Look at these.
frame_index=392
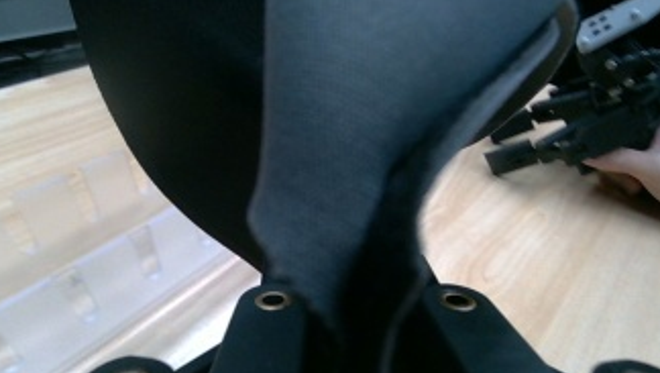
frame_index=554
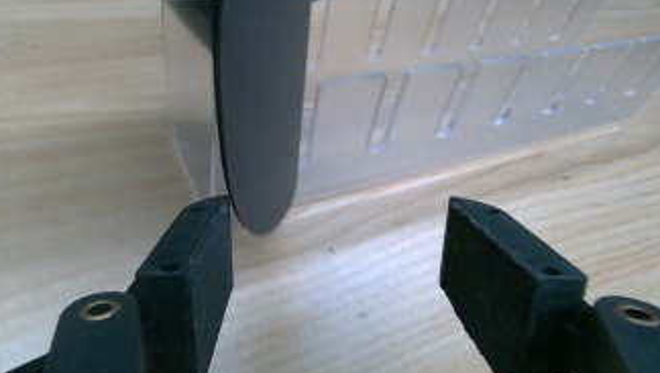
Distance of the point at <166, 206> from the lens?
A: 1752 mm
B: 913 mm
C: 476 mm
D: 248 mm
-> D
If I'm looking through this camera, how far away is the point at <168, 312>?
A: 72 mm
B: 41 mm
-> A
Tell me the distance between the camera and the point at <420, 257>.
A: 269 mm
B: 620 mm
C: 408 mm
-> A
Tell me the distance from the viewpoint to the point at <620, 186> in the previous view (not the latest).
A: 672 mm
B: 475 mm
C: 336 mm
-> B
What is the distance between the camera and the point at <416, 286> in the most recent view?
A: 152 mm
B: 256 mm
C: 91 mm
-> B
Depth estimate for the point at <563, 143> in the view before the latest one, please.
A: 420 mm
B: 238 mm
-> A
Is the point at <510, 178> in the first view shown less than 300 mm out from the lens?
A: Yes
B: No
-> B
